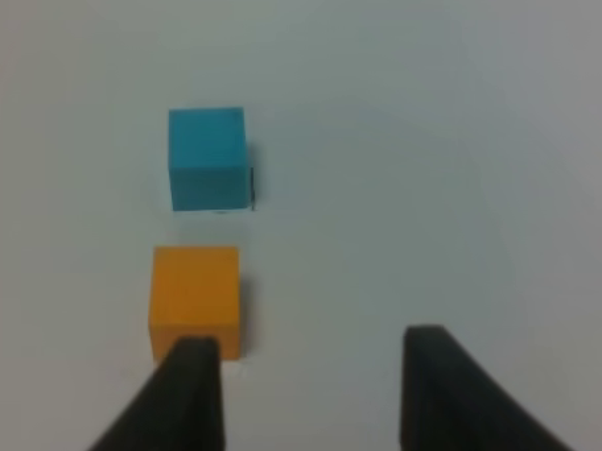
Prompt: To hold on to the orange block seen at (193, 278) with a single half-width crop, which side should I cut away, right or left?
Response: right

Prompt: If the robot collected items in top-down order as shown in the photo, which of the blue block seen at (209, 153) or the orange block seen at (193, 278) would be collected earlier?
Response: the blue block

